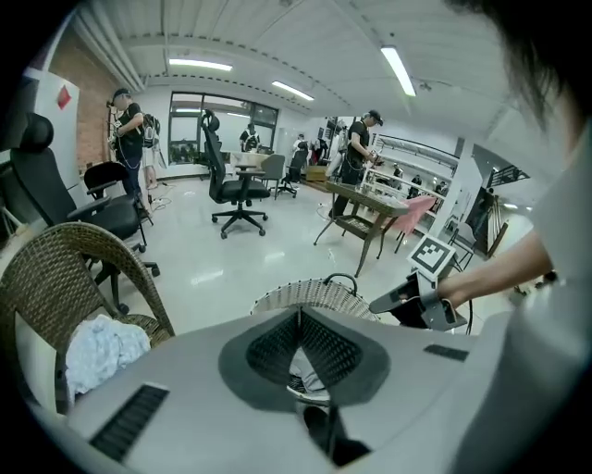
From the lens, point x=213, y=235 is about 127.6 cm away.
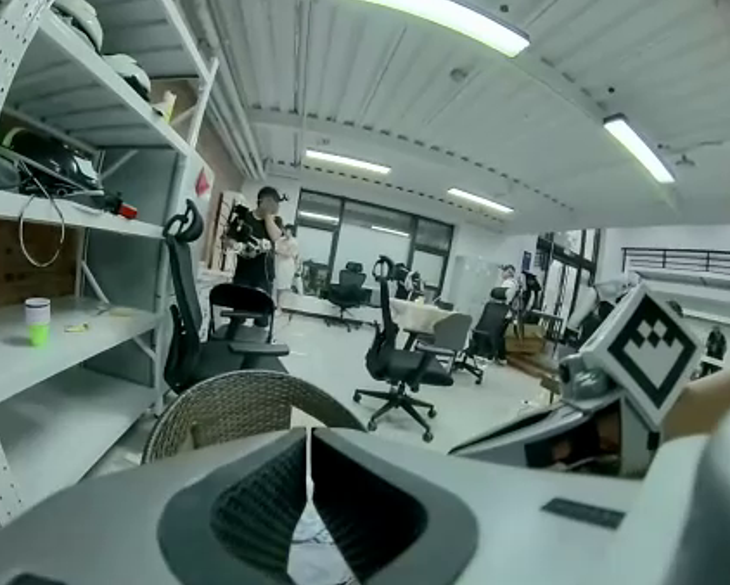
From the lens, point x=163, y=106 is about 65.6 cm away.
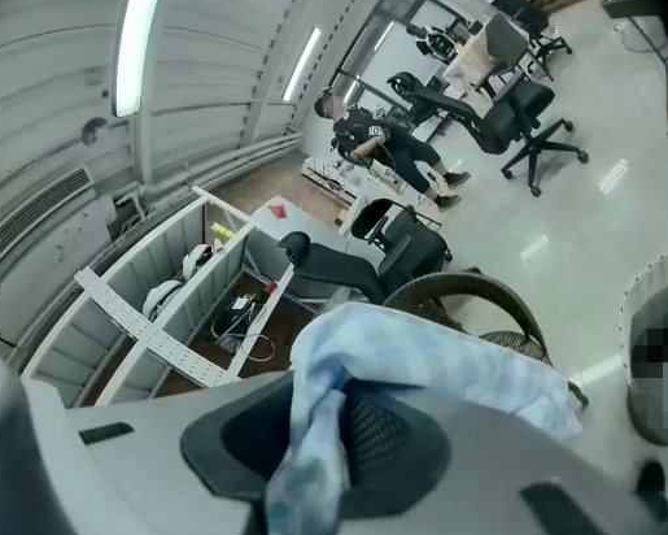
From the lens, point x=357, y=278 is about 113.3 cm away.
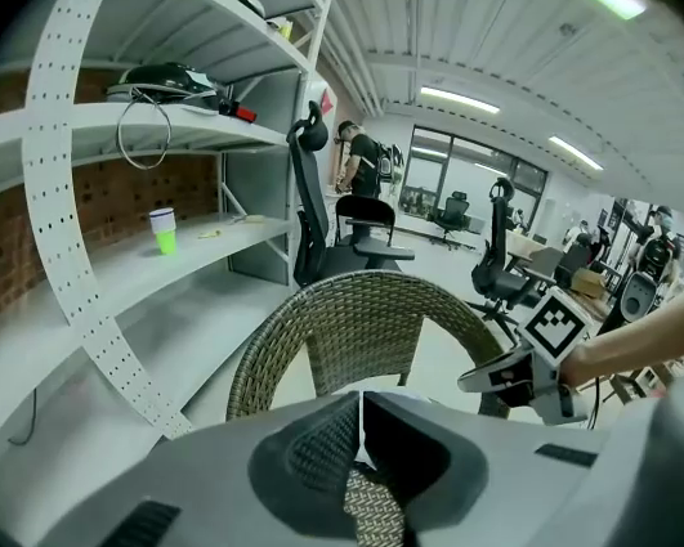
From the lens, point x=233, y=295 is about 108.7 cm away.
